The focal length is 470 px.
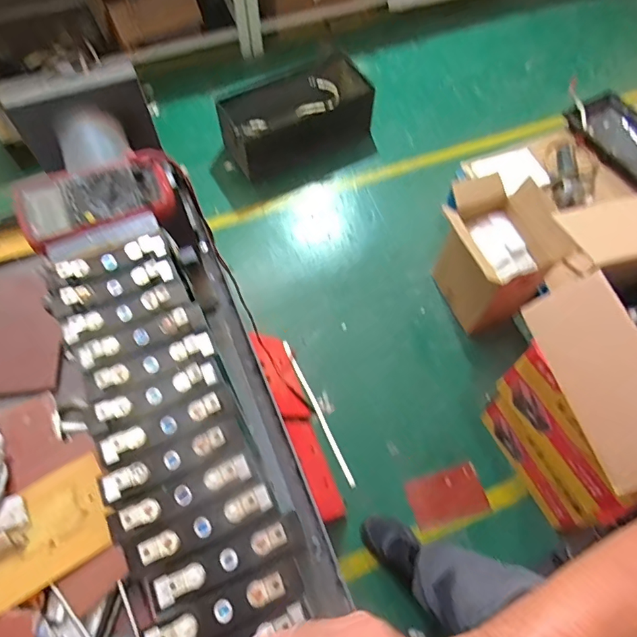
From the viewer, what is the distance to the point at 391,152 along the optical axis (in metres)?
2.059

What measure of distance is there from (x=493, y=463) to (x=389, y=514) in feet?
1.149

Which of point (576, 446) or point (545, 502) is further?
point (545, 502)

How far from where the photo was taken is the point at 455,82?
2.032 metres

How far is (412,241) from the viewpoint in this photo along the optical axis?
1682mm

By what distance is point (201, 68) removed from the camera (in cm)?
226.0

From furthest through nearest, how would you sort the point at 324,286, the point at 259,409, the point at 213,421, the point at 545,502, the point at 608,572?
1. the point at 324,286
2. the point at 545,502
3. the point at 259,409
4. the point at 213,421
5. the point at 608,572

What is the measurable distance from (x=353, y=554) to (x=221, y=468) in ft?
3.233

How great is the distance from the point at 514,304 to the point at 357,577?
0.878 meters

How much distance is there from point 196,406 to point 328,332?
116.0cm

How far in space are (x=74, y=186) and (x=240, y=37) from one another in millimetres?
1905

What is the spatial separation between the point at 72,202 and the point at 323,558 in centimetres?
57.1

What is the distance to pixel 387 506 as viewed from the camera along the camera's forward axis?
1372 mm

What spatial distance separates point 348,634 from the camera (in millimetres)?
309

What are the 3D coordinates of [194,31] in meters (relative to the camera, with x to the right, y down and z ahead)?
(-0.560, -1.301, 2.142)

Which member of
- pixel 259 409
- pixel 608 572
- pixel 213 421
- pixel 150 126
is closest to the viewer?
pixel 608 572

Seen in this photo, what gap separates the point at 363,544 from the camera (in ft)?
4.260

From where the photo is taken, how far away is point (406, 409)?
1.499 metres

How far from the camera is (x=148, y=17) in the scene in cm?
206.7

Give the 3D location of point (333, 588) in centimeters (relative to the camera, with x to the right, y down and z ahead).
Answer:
(2.0, 36.8, 64.4)

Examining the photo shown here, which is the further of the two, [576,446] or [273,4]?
[273,4]

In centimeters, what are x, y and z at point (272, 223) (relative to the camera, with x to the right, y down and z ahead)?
(-17.7, -36.0, 179.8)
